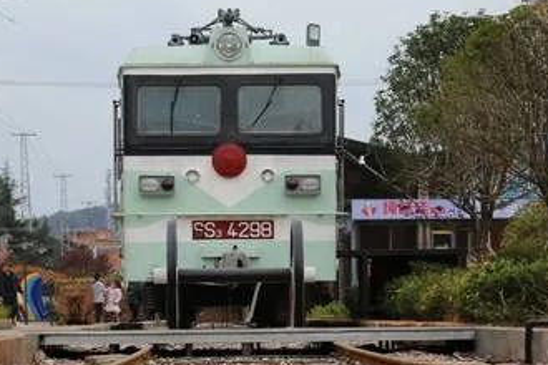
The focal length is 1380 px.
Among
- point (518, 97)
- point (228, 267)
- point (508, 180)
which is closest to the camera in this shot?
point (228, 267)

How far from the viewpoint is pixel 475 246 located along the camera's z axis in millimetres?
35300

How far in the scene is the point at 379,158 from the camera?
44.6m

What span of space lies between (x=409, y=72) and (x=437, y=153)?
1203 cm

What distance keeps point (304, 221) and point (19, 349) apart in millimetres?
3626

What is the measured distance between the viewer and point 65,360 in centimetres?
1393

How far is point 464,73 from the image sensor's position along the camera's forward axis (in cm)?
2853

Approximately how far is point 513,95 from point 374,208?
19.4 metres

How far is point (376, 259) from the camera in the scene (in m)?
25.1

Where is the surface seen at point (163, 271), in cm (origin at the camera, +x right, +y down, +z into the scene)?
(-119, 96, 1477)

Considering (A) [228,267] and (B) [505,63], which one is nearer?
(A) [228,267]

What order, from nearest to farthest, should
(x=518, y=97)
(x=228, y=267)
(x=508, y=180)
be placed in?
(x=228, y=267)
(x=518, y=97)
(x=508, y=180)

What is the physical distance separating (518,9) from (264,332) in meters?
13.6

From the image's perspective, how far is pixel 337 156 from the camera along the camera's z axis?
604 inches

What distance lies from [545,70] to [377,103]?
2179 cm

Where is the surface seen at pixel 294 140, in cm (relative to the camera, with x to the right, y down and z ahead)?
(23, -47, 1530)

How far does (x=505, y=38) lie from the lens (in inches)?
1021

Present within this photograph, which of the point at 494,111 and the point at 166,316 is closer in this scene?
the point at 166,316

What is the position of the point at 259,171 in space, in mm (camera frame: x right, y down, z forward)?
(-156, -118, 15129)

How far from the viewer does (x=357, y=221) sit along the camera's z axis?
143 ft

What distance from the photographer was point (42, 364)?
13.0m

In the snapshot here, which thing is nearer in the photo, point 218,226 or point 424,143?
point 218,226

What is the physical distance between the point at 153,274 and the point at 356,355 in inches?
116
